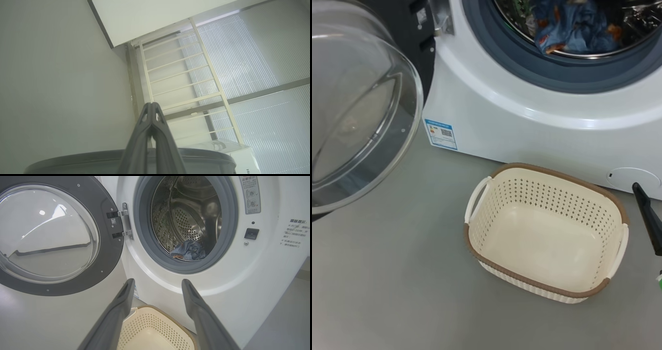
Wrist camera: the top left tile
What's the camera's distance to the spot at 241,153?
42.5 cm
